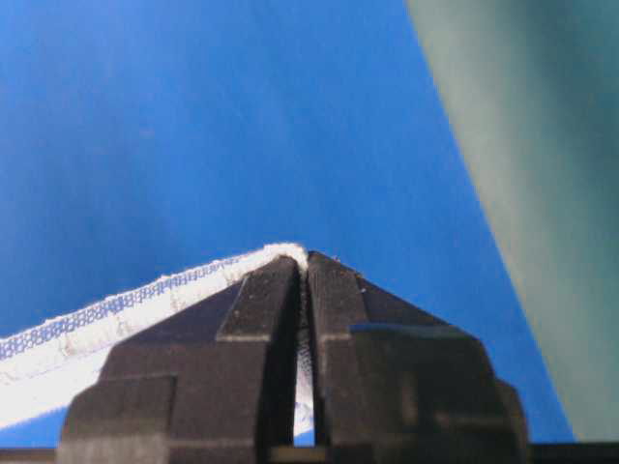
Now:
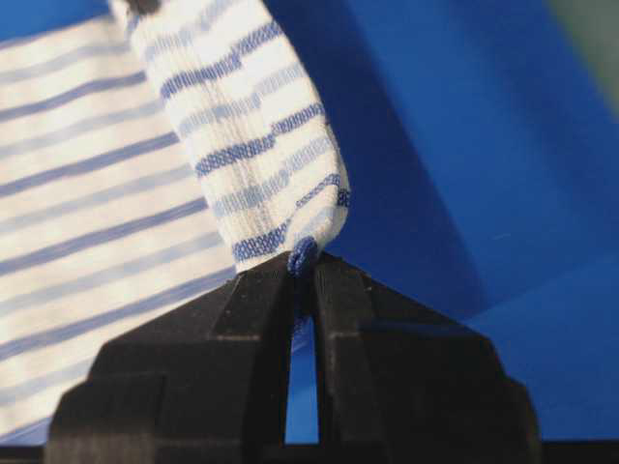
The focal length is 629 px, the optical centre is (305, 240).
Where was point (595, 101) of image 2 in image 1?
[467, 208]
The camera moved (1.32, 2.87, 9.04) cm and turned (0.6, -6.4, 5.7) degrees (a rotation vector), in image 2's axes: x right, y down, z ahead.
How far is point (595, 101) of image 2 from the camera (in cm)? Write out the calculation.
Same point in image 1: (467, 208)
Lens distortion: small
Corrected for the turn = (467, 208) rotated by (-0.6, 6.4, -5.7) degrees = (540, 194)
Disparity in y = 194 − 101 = 93 px
Pixels from centre = 194 − 240 = -46 px
Depth = (focal length × move down − pixels from centre × move ahead) / disparity = (629 × 2.87 − (-46) × 9.04) / 93 = (1805.23 − (-415.84)) / 93 = 2221.07 / 93 = 23.9 cm
